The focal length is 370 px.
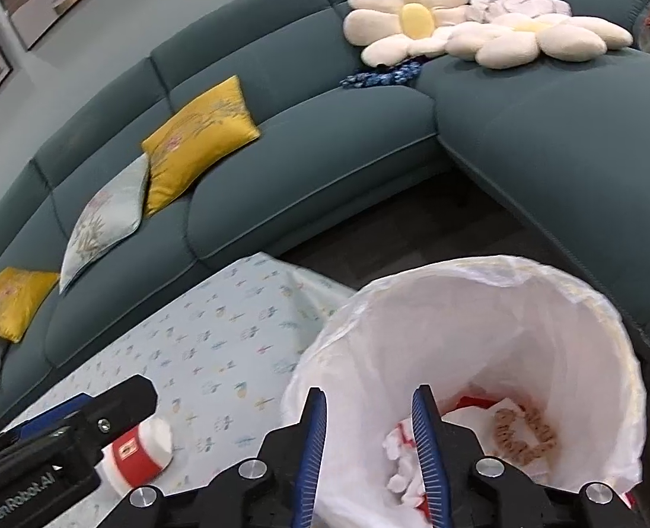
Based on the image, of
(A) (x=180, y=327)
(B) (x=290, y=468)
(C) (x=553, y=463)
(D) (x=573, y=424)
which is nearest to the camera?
(B) (x=290, y=468)

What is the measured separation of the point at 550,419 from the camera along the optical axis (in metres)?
0.315

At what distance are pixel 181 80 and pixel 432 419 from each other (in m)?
1.537

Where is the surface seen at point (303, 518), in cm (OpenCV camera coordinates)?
(-0.6, 5.5, 6.7)

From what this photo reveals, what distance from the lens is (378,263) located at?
1071 millimetres

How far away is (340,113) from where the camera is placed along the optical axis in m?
0.912

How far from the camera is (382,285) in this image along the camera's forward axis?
31.6cm

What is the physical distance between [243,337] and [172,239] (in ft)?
2.065

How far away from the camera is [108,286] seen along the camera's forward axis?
0.934 meters

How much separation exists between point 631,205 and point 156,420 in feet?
2.043

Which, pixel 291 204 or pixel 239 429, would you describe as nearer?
pixel 239 429

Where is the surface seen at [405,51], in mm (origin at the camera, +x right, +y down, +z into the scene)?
(250, -741, 1098)

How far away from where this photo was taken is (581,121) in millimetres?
464

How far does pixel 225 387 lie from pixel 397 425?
194mm

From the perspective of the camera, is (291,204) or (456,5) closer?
(291,204)

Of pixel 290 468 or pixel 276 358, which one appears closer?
pixel 290 468

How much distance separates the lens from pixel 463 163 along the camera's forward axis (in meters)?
0.723

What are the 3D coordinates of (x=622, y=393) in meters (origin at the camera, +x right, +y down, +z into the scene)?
(0.190, 0.078, 0.168)

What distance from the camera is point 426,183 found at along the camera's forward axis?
1232 mm

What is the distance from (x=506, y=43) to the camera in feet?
2.201

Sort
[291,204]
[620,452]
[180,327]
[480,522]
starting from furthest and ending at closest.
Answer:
[291,204]
[180,327]
[620,452]
[480,522]

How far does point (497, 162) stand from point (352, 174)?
36.8cm

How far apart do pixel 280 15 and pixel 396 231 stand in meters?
0.969
